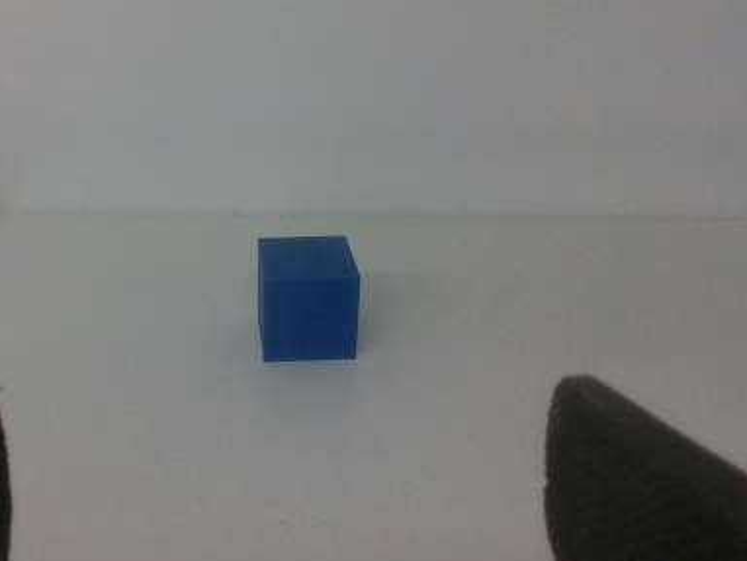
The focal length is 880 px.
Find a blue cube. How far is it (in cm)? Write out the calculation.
Pixel: (307, 268)
Edges: (308, 237), (308, 358)
Apparent size = 358 − 237 = 121 px
Physical size ≈ 6.5 cm
Depth = focal length × physical size ÷ apparent size = 880 × 6.5 ÷ 121 = 47.3 cm
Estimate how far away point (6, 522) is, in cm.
11.9
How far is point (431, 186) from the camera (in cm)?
62.6
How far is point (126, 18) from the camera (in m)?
0.579
